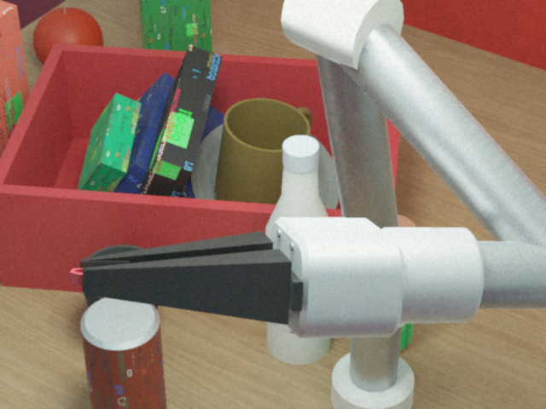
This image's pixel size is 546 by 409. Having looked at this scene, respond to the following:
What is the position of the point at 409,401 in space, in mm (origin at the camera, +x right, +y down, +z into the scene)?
(121, 174, 1160)

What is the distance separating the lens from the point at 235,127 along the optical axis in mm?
1307

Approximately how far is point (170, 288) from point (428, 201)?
685 millimetres

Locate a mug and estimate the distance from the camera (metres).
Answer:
(252, 164), 1.251 metres

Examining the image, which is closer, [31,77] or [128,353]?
[128,353]

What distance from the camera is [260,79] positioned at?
1411 mm

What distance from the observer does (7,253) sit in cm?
127.6

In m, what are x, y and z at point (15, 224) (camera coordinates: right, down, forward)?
(-0.244, 0.019, 1.251)

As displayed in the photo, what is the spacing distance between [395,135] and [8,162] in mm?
376

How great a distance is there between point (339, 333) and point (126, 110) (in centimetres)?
59.8

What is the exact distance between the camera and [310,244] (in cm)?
76.3

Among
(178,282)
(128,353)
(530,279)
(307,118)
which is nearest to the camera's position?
(178,282)

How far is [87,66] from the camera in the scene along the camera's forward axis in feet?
4.685

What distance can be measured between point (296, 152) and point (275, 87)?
33.4cm

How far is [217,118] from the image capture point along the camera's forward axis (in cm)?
141.5

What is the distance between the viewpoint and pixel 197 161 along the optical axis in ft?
4.354

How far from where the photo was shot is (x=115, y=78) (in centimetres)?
143.3

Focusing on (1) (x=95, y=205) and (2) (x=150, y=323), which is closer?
(2) (x=150, y=323)
